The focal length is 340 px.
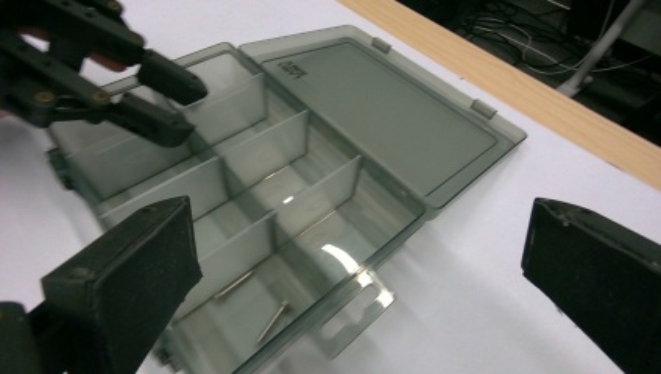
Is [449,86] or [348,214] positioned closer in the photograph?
[348,214]

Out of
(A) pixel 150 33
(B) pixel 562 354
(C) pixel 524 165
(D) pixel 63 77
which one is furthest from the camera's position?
(A) pixel 150 33

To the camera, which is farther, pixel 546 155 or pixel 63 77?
pixel 546 155

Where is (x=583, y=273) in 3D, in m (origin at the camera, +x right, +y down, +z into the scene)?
(0.054, 0.019, 0.072)

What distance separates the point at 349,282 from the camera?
153mm

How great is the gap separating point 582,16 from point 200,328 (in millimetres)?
2008

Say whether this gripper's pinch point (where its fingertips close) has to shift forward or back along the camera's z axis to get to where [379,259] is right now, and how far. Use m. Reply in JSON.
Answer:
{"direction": "forward", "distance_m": 0.050}

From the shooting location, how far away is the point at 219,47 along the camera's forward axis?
0.828 ft

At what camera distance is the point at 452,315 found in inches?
7.34

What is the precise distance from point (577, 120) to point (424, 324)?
28.0 centimetres

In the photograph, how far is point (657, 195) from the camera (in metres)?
0.244

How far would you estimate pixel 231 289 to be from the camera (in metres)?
0.184

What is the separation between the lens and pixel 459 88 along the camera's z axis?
0.309 metres

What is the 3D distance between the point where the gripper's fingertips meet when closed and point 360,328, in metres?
0.064

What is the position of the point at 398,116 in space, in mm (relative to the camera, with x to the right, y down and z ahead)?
(56, -57, 276)

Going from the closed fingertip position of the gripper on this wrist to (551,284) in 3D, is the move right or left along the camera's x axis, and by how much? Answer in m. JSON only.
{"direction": "right", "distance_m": 0.044}

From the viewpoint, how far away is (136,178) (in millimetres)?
218

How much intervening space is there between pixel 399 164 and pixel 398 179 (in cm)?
6.1

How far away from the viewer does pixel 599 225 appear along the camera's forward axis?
0.236ft

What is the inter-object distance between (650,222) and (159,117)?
32.4cm

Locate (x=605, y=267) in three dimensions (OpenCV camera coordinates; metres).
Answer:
(0.055, 0.016, 0.067)

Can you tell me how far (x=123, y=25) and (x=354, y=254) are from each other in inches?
7.67

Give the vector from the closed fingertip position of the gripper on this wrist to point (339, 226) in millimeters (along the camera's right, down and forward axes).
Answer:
(-3, 19, 100)

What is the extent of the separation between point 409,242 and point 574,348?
0.102 metres

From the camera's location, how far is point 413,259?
0.205 meters

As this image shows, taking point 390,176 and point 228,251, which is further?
point 390,176

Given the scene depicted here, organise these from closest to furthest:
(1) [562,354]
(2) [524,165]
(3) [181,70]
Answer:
(1) [562,354], (3) [181,70], (2) [524,165]
